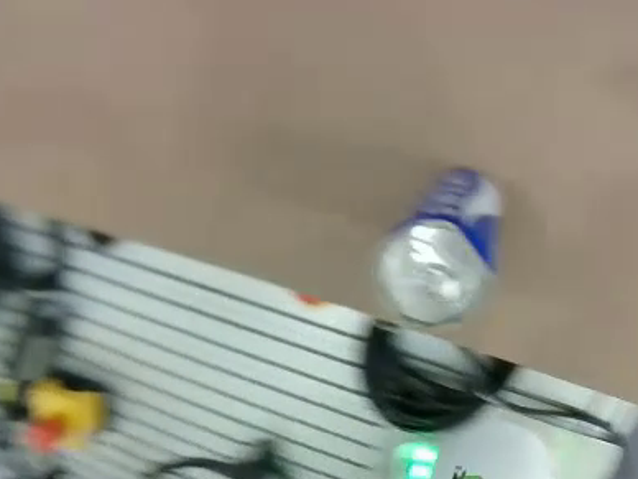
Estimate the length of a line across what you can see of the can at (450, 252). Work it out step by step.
Real size ≈ 4.4 cm
Endpoints: (410, 217), (487, 285)
Apparent size = sqrt((487 - 410)^2 + (285 - 217)^2) = 103 px
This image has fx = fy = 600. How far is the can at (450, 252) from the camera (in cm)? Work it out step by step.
Distance from the camera = focal length * real size / apparent size = 600 * 4.4 / 103 = 25.6 cm
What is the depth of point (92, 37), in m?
0.389
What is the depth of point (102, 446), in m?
0.733
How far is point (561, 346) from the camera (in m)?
0.365
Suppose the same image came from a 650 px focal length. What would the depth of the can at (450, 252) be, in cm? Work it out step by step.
Distance from the camera = focal length * real size / apparent size = 650 * 4.4 / 103 = 27.8 cm
